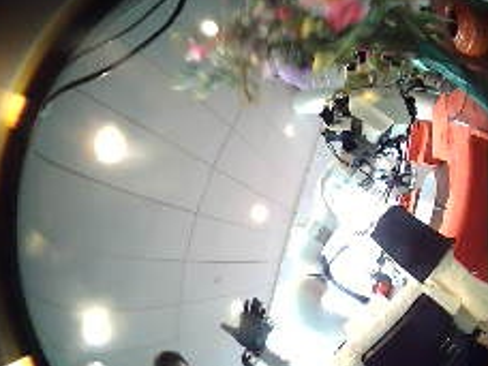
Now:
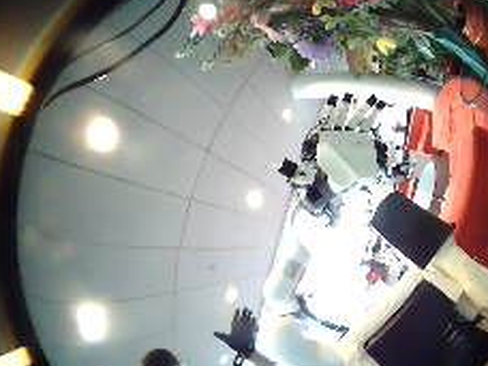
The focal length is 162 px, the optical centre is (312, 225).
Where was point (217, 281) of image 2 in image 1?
[222, 293]
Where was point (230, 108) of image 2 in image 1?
[234, 125]
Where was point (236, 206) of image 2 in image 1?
[241, 221]
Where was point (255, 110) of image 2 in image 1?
[259, 126]
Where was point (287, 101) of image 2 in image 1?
[289, 118]
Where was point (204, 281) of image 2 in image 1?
[209, 294]
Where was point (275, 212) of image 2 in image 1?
[278, 228]
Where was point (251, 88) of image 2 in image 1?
[254, 106]
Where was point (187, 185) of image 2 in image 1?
[193, 199]
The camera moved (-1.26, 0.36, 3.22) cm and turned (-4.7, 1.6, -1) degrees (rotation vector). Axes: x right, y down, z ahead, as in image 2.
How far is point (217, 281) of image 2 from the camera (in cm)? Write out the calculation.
Match in image 1: (222, 293)
Lens distortion: too large to triangulate
Depth by eye ≈ 217.6 cm
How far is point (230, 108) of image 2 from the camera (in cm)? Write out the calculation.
Match in image 1: (234, 125)
Lens distortion: too large to triangulate
Depth by eye ≈ 173.3 cm
